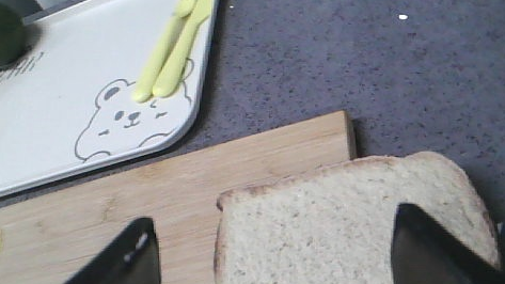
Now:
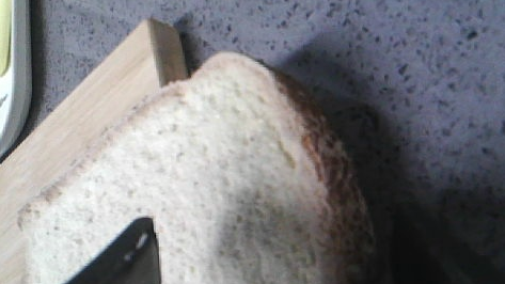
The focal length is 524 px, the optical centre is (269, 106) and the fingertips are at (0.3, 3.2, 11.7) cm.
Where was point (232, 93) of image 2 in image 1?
[433, 175]
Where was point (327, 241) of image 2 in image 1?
[492, 267]
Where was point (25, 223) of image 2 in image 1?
[225, 203]
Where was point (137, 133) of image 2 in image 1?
[349, 175]
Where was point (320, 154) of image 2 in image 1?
[492, 224]
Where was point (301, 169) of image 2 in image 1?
[479, 228]
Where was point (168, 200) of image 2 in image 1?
[371, 219]
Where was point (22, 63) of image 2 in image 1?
[198, 97]
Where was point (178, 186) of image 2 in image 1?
[381, 213]
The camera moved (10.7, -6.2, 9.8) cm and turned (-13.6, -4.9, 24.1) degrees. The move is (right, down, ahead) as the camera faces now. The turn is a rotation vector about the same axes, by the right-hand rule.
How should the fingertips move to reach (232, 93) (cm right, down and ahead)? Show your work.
Same point in image 1: (433, 175)
Lens distortion: small
Without the rotation = (433, 175) rotated by (13.6, 4.9, -24.1) degrees = (473, -32)
Shift in x = 473 - 232 = 241 px
Pixels from centre = 473 - 269 = 204 px
Depth = (focal length * move right - pixels from centre * move ahead) / shift = (524 * 10.7 - 204 * 9.8) / 241 = (5606.8 - 1999.2) / 241 = 3607.6 / 241 = 15.0 cm
Right of the camera = (x - centre x) * depth / focal length = (232 - 269) * 15.0 / 524 = -1.1 cm
Down from the camera = (y - centre y) * depth / focal length = (93 - 106) * 15.0 / 524 = -0.4 cm
Offset = (right, down, depth) - fingertips = (-1.1, -0.4, 15.0) - (0.3, 3.2, 11.7) = (-1.4, -3.6, 3.3) cm
Between the fingers? no
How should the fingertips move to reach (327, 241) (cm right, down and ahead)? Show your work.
Same point in image 1: (492, 267)
Lens distortion: small
Without the rotation = (492, 267) rotated by (13.6, 4.9, -24.1) degrees = (562, 30)
Shift in x = 562 - 327 = 235 px
Pixels from centre = 562 - 269 = 293 px
Depth = (focal length * move right - pixels from centre * move ahead) / shift = (524 * 10.7 - 293 * 9.8) / 235 = (5606.8 - 2871.4) / 235 = 2735.4 / 235 = 11.6 cm
Right of the camera = (x - centre x) * depth / focal length = (327 - 269) * 11.6 / 524 = 1.3 cm
Down from the camera = (y - centre y) * depth / focal length = (241 - 106) * 11.6 / 524 = 3.0 cm
Offset = (right, down, depth) - fingertips = (1.3, 3.0, 11.6) - (0.3, 3.2, 11.7) = (1.0, -0.2, -0.1) cm
Between the fingers? yes
